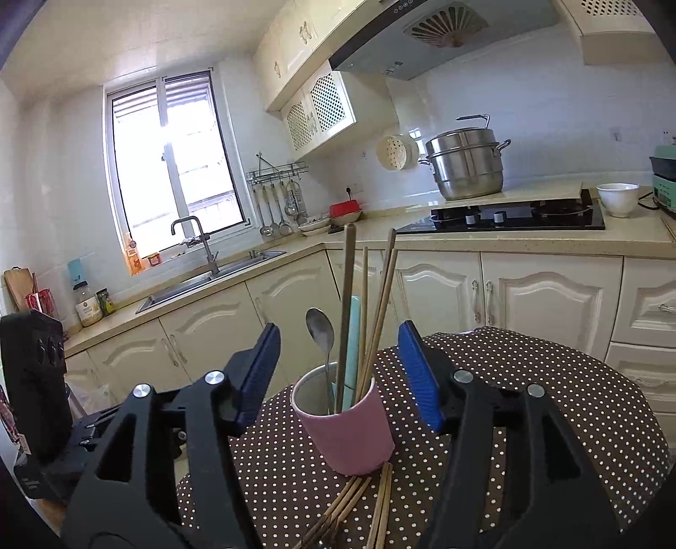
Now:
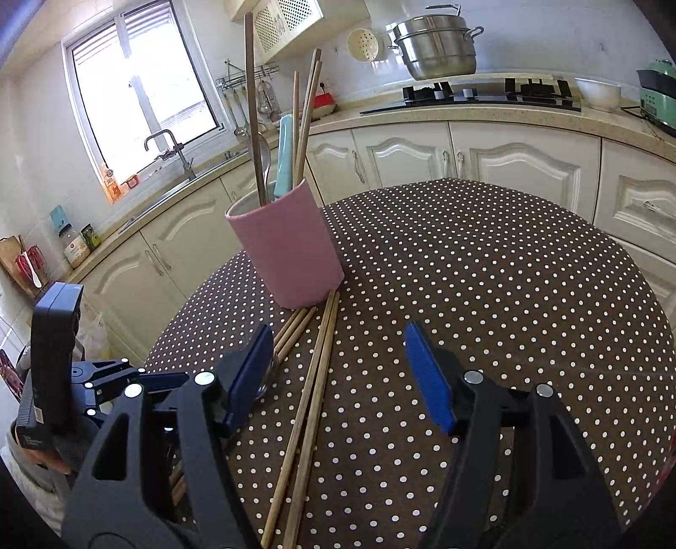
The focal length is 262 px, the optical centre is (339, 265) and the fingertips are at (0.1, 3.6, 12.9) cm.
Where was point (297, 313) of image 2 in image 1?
[353, 481]
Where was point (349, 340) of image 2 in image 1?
[403, 508]
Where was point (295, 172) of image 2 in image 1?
[360, 375]
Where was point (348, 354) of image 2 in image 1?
[403, 520]
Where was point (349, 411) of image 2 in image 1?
out of view
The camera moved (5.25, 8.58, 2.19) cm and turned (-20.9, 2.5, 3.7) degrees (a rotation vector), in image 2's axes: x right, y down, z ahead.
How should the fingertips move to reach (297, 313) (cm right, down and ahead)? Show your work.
Match in image 1: (353, 481)
Lens distortion: too large to triangulate
Depth by eye ~ 23.4 cm
Right of the camera = (x - centre x) * depth / focal length = (297 - 339) * 23.4 / 262 = -3.8 cm
Down from the camera = (y - centre y) * depth / focal length = (313 - 265) * 23.4 / 262 = 4.3 cm
Offset = (right, down, depth) - fingertips = (-3.8, 4.3, 23.4) - (0.1, 3.6, 12.9) = (-3.9, 0.7, 10.5) cm
If I closed now, would that point be between the fingertips? no
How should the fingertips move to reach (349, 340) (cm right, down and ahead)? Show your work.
Match in image 1: (403, 508)
Lens distortion: too large to triangulate
Depth by eye ~ 19.3 cm
Right of the camera ~ 0.7 cm
Down from the camera ~ 5.7 cm
Offset = (right, down, depth) - fingertips = (0.7, 5.7, 19.3) - (0.1, 3.6, 12.9) = (0.6, 2.1, 6.4) cm
If I closed now, would that point be between the fingertips? no
